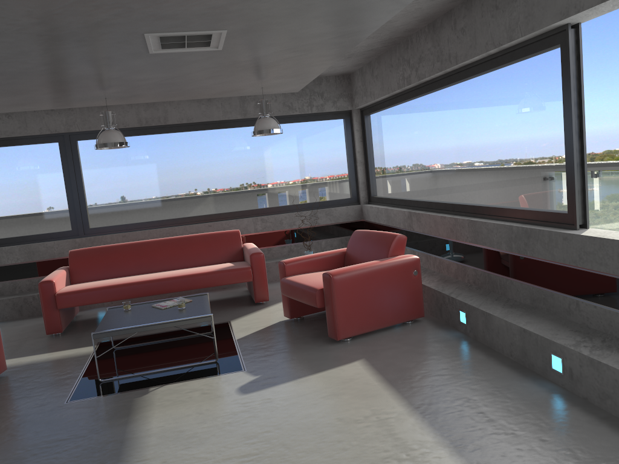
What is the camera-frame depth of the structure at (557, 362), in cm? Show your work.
Edges: (551, 354), (562, 373)
Physical size parallel to the image plane ≈ 15.0 cm
Size in the image = √((562 - 551)² + (373 - 354)²) = 22 px
Focal length ≈ 540 px
Depth = focal length × physical size / size in the image = 540 × 15.0 / 22 = 368.2 cm
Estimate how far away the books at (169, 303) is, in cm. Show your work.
Edges: (153, 307), (189, 298)
Physical size parallel to the image plane ≈ 37.3 cm
Size in the image = √((189 - 153)² + (307 - 298)²) = 37 px
Depth = focal length × physical size / size in the image = 540 × 37.3 / 37 = 544.4 cm
